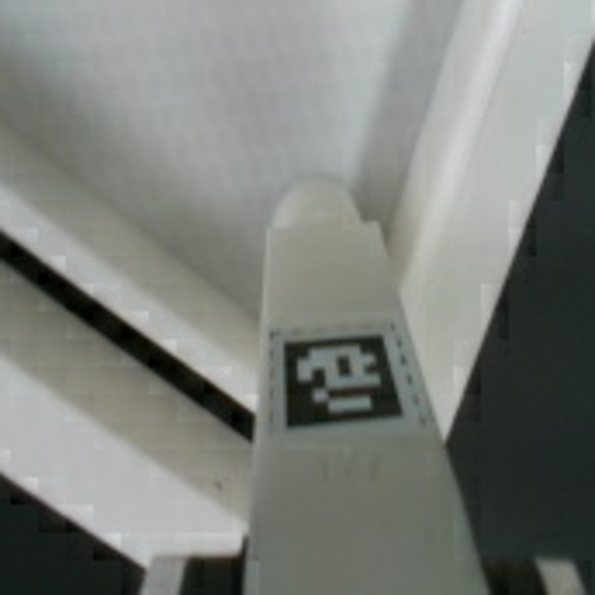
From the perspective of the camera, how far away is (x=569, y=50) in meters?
0.15

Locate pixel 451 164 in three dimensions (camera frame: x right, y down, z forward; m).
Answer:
(0.043, -0.021, 0.152)

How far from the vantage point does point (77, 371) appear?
16.7cm

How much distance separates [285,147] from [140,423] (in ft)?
0.22

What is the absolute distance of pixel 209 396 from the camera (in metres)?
0.19

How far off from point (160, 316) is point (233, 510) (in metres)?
0.04

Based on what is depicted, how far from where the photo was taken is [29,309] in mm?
170

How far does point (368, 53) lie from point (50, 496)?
0.397ft

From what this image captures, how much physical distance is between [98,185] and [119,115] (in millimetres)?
14

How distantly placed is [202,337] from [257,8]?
5.9 centimetres

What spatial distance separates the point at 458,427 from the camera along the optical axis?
20.0cm

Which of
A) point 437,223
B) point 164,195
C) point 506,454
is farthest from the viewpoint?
point 506,454

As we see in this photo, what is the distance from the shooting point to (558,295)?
192 millimetres

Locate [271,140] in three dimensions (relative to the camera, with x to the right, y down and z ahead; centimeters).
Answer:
(-0.8, -2.8, 17.6)

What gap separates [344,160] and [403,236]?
0.080 feet

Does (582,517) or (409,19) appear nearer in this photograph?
(409,19)

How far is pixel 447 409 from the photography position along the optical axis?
169mm

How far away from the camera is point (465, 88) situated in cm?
15.1

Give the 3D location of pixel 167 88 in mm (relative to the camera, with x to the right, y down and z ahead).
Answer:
(-40, -36, 171)

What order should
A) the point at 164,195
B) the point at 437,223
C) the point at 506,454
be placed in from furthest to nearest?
1. the point at 506,454
2. the point at 164,195
3. the point at 437,223

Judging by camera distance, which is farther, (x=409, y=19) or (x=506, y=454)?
(x=506, y=454)

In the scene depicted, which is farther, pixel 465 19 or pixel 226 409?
pixel 226 409

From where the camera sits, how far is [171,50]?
0.17 meters
